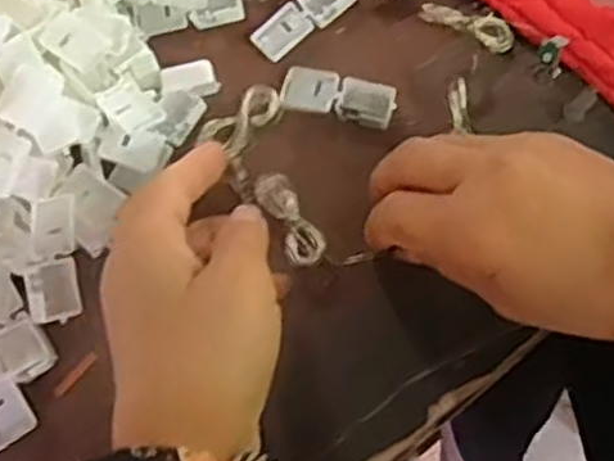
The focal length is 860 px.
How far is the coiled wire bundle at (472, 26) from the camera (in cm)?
41.5
